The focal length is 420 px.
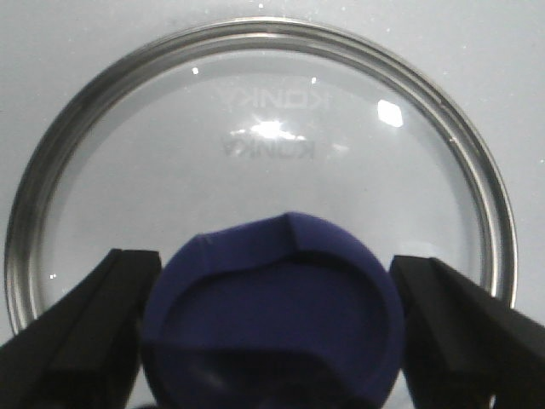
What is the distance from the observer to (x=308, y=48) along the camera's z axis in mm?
151

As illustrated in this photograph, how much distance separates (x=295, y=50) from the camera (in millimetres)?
151

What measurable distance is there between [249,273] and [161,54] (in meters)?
0.091

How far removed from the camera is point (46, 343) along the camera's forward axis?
0.074 metres

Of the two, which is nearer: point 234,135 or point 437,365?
point 437,365

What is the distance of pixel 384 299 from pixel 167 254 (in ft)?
0.293

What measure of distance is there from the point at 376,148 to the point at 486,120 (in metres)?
0.042

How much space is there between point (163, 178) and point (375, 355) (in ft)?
0.311

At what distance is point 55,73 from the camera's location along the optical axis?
0.488 feet

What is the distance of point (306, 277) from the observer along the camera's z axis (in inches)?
3.85

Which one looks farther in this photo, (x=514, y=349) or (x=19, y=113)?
(x=19, y=113)

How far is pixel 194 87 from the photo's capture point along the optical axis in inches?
5.92

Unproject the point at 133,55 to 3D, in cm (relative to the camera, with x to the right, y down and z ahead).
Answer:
(-4.9, -4.5, 14.7)

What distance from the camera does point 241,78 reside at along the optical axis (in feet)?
0.495

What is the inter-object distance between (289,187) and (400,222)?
0.144ft

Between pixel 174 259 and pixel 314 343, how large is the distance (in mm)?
37

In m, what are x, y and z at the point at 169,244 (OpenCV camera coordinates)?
(-0.038, 0.022, 0.155)

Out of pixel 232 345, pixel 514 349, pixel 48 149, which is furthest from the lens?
pixel 48 149

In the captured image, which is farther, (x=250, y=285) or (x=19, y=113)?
(x=19, y=113)

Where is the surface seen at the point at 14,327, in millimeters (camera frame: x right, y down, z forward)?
(-93, 51, 151)

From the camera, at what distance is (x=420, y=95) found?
0.153 meters

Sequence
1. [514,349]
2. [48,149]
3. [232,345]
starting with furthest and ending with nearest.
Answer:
[48,149]
[232,345]
[514,349]

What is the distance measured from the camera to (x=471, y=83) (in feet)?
0.505
